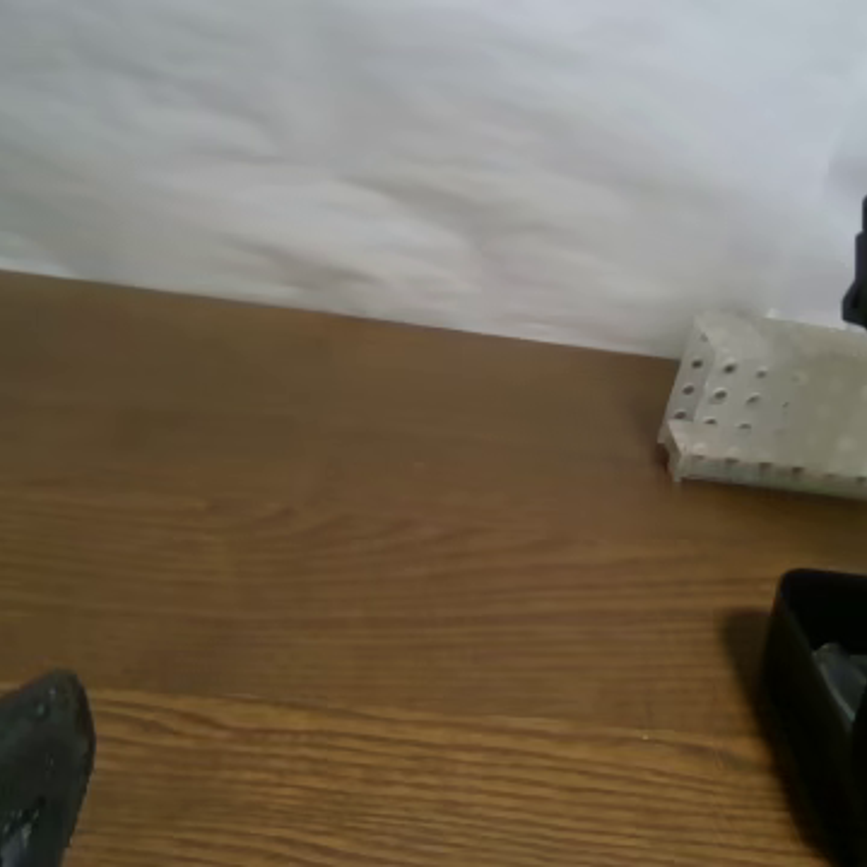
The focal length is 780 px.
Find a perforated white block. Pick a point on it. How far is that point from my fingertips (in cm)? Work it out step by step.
Where the fingertips would meet: at (468, 724), depth ≈ 9.7 cm
Perforated white block: at (815, 410), depth ≈ 46.8 cm
Forward = object depth − fingertip depth = 46.8 − 9.7 = 37.1 cm
Right of the fingertips ≈ 20.9 cm
Down from the fingertips ≈ -5.1 cm
Straight-line distance = √(forward² + right² + down²) = √(37.1² + 20.9² + (-5.1)²) = 42.9 cm
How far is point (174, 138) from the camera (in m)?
0.556
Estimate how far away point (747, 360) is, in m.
0.456
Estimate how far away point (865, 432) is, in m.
0.475
